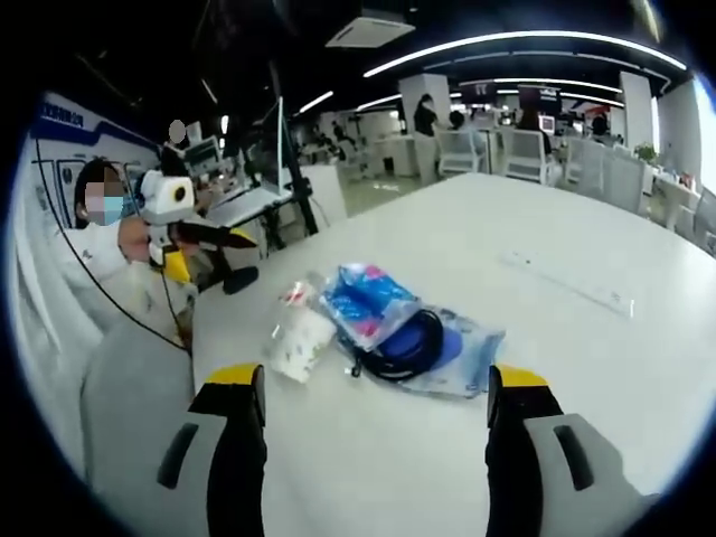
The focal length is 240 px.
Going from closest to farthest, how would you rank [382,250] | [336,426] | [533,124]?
[336,426] < [382,250] < [533,124]

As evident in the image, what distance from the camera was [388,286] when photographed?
340 millimetres

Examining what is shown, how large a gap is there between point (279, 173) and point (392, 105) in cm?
528.7

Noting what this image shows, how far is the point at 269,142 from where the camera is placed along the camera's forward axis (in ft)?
1.780

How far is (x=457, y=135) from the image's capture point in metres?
2.359

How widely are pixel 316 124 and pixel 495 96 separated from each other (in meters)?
3.846

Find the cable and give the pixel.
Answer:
[405, 344]

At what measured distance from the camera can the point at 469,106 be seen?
2.738 m

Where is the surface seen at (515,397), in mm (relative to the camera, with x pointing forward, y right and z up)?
(68, 57, -53)

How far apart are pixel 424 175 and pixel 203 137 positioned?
4.184 m

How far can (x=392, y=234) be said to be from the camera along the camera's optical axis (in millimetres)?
580

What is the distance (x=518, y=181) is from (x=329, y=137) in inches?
192.54

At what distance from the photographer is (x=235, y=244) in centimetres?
31.9

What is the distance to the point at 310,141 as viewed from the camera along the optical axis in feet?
15.547

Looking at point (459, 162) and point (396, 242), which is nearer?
point (396, 242)

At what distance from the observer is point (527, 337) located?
0.822ft

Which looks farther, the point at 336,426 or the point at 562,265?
the point at 562,265

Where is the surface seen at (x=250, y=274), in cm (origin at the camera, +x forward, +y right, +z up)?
(51.1, -28.4, -2.9)
